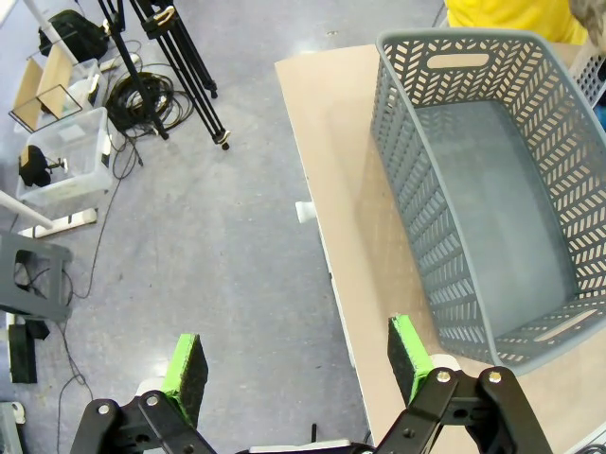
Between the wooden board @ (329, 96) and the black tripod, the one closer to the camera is the wooden board.
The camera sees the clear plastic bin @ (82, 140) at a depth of 56.8 inches.
